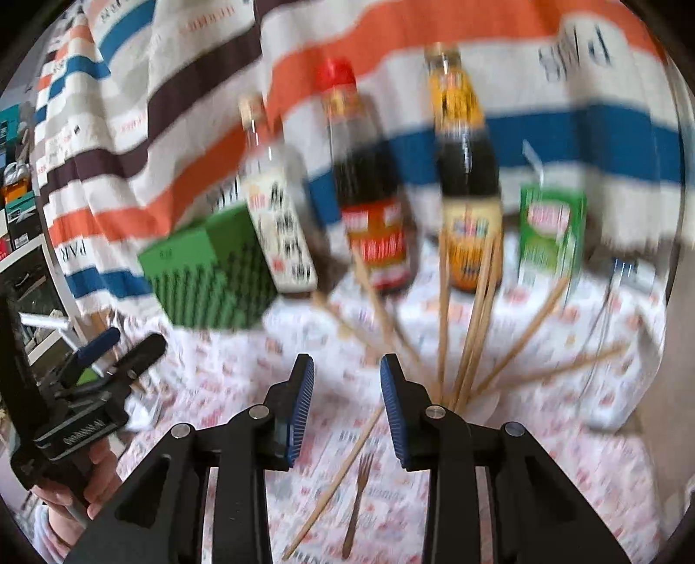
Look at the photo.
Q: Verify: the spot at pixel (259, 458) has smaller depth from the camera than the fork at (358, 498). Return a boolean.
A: True
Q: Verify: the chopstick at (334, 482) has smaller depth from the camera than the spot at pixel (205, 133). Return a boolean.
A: True
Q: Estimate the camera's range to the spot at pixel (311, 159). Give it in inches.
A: 10.3
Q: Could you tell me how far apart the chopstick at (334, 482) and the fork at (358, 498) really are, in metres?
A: 0.033
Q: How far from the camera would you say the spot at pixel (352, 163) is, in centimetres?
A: 23.3
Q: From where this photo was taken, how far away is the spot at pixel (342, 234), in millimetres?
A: 305
